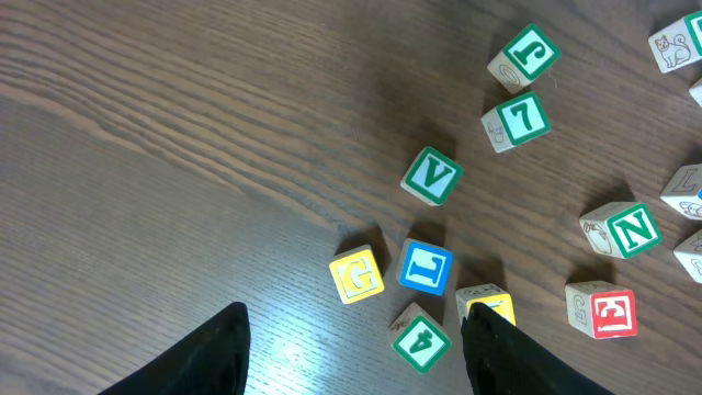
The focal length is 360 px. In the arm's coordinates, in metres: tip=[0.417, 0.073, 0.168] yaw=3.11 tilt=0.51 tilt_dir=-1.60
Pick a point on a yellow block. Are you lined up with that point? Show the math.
Yellow block: pixel (357, 275)
Spot straight below the gripper: (352, 259)
Gap right in the image: about 0.004 m
Gap up in the image: about -0.011 m
Image right, in the arm's axes = (cos(yaw), sin(yaw)) = (cos(3.11), sin(3.11)) = (-1.000, 0.032)
Image up, in the arm's axes = (-sin(yaw), cos(yaw)) = (-0.032, -1.000)
Move = gap right * image right + gap up * image up = 0.004 * (-1.000, 0.032) + (-0.011) * (-0.032, -1.000) = (-0.004, 0.011) m
New position = tip + move = (0.417, 0.073) + (-0.004, 0.011) = (0.413, 0.084) m
Distance to move = sqrt((-0.004)^2 + 0.011^2) = 0.012 m
Lined up (within 0.02 m)? 0.012 < 0.02, so yes
